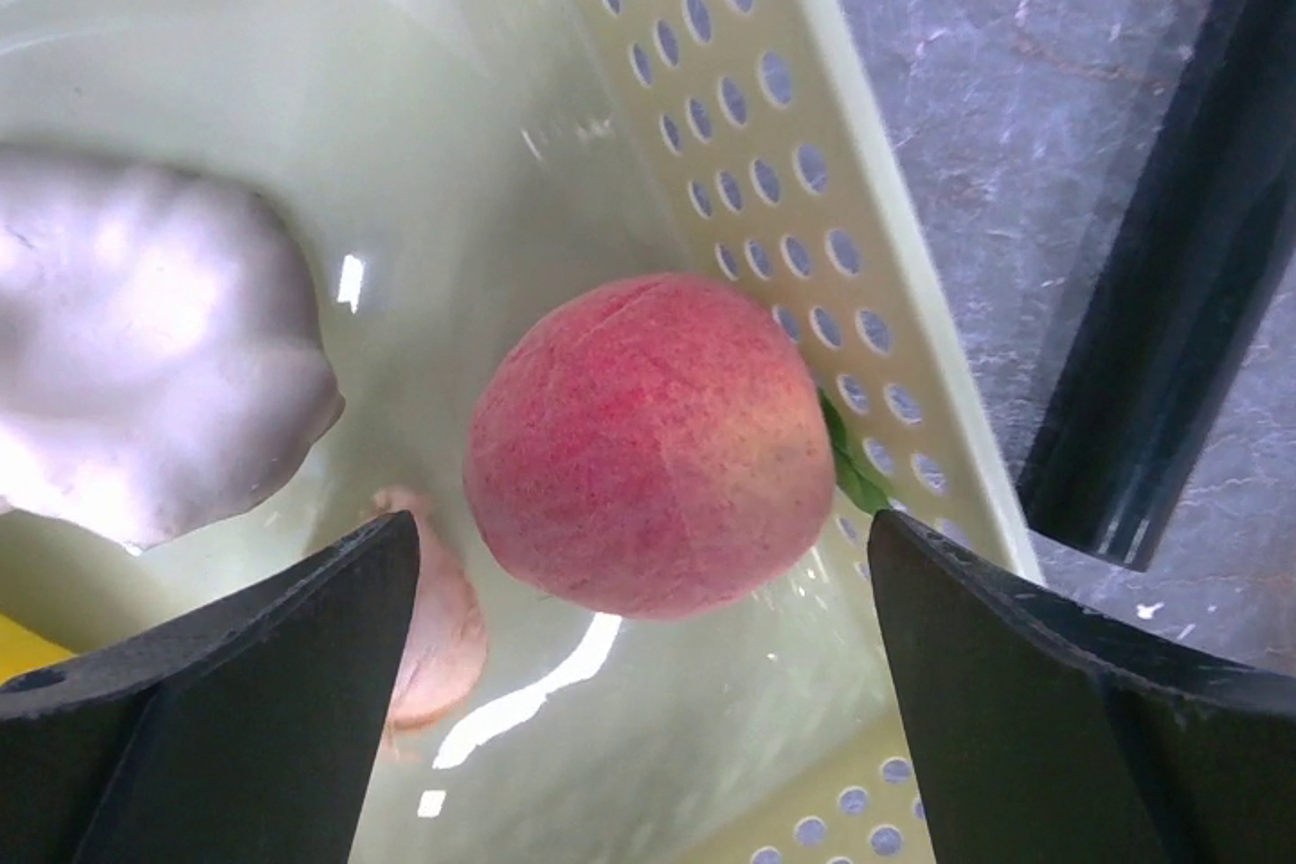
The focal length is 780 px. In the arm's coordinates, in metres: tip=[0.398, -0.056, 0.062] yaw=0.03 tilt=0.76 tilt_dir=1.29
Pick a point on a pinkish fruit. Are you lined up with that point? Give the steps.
Pinkish fruit: pixel (648, 477)
Where the gripper would land, going straight down: (643, 531)
Offset right in the image ≈ -0.007 m
Offset up in the image ≈ 0.016 m
Image right, in the arm's axes = (cos(yaw), sin(yaw)) = (cos(0.03), sin(0.03)) = (1.000, 0.030)
Image up, in the arm's axes = (-sin(yaw), cos(yaw)) = (-0.030, 1.000)
Move = offset right × image right + offset up × image up = -0.007 × (1.000, 0.030) + 0.016 × (-0.030, 1.000) = (-0.007, 0.016) m
Goal = tip + move = (0.398, -0.056) + (-0.007, 0.016) = (0.391, -0.040) m
Length of the move = √((-0.007)² + 0.016²) = 0.017 m
Lined up (within 0.02 m)? 0.017 < 0.02, so yes
